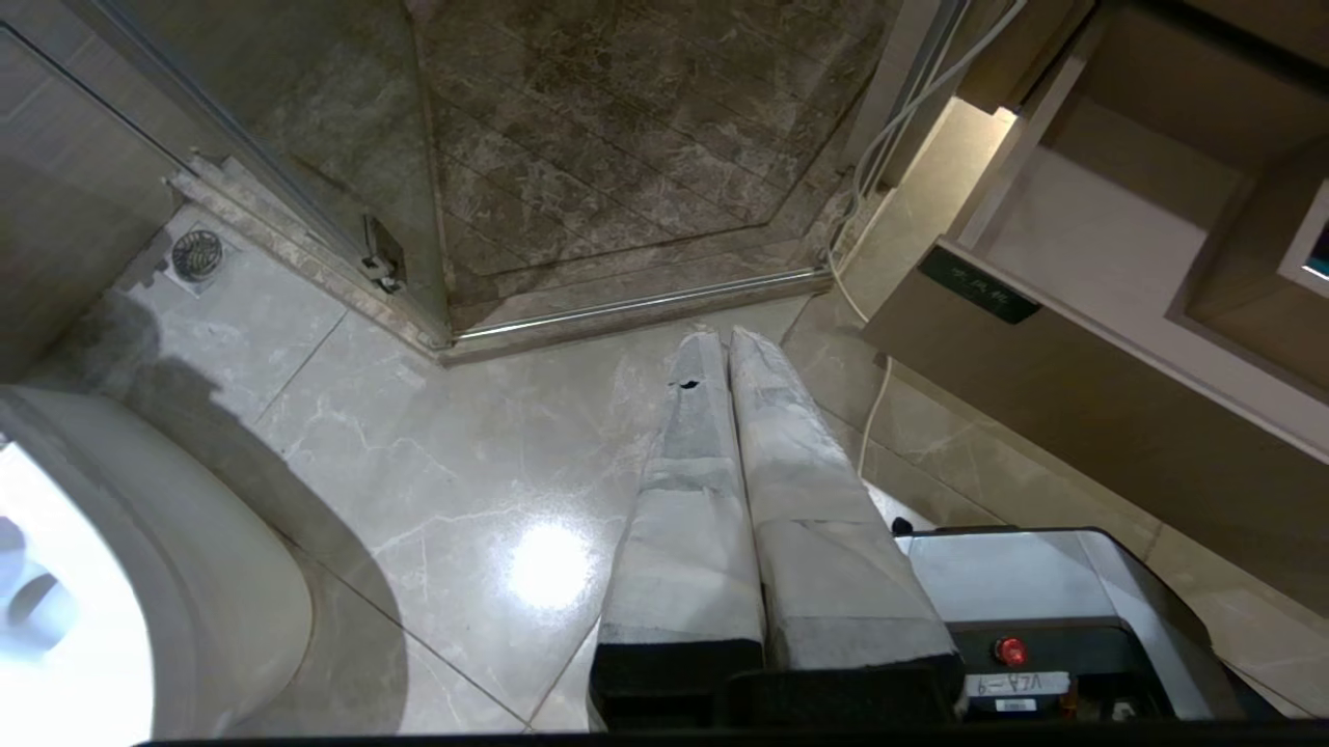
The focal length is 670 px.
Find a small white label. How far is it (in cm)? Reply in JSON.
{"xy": [1022, 703], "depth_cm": 67.8}
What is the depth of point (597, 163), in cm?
108.9
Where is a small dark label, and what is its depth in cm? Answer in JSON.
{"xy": [984, 292], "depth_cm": 57.7}
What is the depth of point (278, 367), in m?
1.028
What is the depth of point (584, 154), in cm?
109.4
